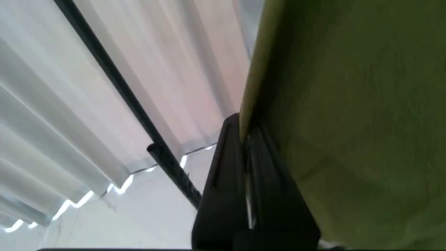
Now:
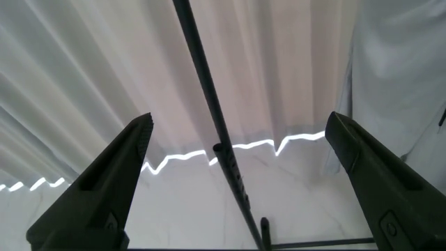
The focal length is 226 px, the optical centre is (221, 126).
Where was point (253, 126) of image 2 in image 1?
[211, 128]
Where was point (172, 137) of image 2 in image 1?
[133, 152]
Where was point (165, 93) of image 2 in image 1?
[116, 110]
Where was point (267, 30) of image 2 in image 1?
[202, 35]
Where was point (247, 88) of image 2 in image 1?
[196, 93]
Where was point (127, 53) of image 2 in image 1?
[68, 75]
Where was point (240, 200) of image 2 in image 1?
[188, 196]
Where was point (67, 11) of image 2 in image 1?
out of view
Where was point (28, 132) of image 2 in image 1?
out of view
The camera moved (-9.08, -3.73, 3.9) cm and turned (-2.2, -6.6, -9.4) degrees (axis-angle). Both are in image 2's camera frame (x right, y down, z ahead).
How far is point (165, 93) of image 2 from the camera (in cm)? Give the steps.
Match in image 1: (116, 110)
Lens distortion: small
Without the rotation = (116, 110) rotated by (2.2, 6.6, 9.4) degrees = (150, 88)
Shift in x = 150 - 165 = -15 px
Pixels from centre = 150 - 221 = -71 px
Depth = (focal length * move right - pixels from centre * move ahead) / shift = (226 * (-9.08) - (-71) * 3.9) / (-15) = (-2052.08 - (-276.9)) / (-15) = -1775.18 / (-15) = 118.3 cm
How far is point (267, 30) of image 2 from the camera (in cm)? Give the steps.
Match in image 1: (202, 35)
Lens distortion: small
Without the rotation = (202, 35) rotated by (2.2, 6.6, 9.4) degrees = (244, 25)
Shift in x = 244 - 267 = -23 px
Pixels from centre = 244 - 221 = 23 px
Depth = (focal length * move right - pixels from centre * move ahead) / shift = (226 * (-9.08) - 23 * 3.9) / (-23) = (-2052.08 - 89.7) / (-23) = -2141.78 / (-23) = 93.1 cm
